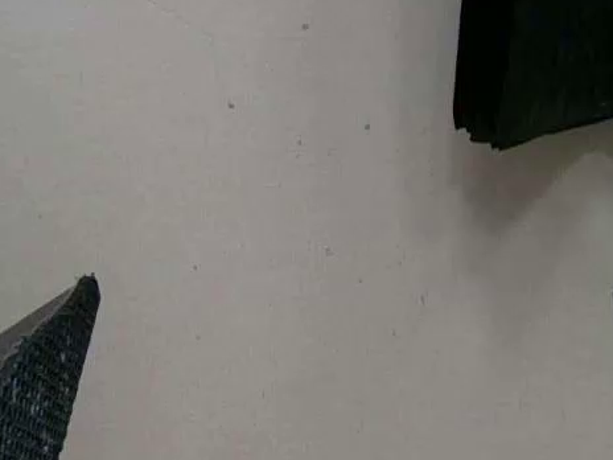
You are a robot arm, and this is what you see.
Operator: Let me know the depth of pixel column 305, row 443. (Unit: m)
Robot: Approximately 0.559 meters.
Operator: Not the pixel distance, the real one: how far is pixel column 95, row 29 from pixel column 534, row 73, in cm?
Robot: It comes to 32.1 centimeters.
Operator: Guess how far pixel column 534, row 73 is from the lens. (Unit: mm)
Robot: 426 millimeters, roughly.
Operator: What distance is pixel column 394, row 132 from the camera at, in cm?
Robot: The depth is 51.0 centimeters.
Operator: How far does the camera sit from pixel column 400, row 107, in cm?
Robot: Approximately 50.7 centimeters.
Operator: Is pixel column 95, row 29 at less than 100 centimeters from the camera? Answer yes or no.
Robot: Yes
